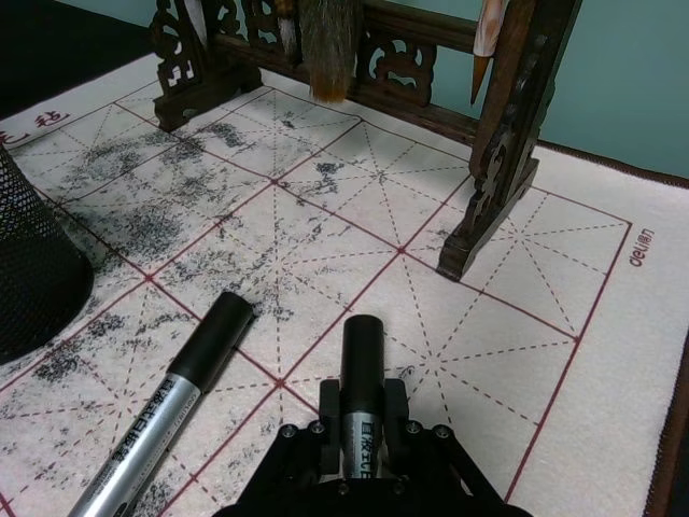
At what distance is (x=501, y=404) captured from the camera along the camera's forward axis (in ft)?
0.600

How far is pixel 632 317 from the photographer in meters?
0.209

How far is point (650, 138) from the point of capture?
284 millimetres

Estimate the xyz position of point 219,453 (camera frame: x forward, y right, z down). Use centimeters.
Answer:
(17.3, -5.0, 8.0)

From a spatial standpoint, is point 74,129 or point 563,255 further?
point 74,129

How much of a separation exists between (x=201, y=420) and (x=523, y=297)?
6.57 inches

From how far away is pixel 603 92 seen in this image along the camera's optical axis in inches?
11.12

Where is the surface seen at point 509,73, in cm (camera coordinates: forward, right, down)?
(18.6, 7.4, -8.2)

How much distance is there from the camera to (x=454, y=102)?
0.346 m

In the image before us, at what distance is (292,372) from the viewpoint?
0.645 feet

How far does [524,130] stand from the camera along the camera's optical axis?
0.647 feet

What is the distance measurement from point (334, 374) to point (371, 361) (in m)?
0.034

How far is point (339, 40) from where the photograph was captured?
8.42 inches

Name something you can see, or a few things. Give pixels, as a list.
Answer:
- water-based marker (363, 361)

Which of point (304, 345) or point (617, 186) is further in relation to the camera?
point (617, 186)

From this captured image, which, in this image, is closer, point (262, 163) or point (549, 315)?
point (549, 315)

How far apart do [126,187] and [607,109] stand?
0.335m

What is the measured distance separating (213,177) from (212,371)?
6.11 inches
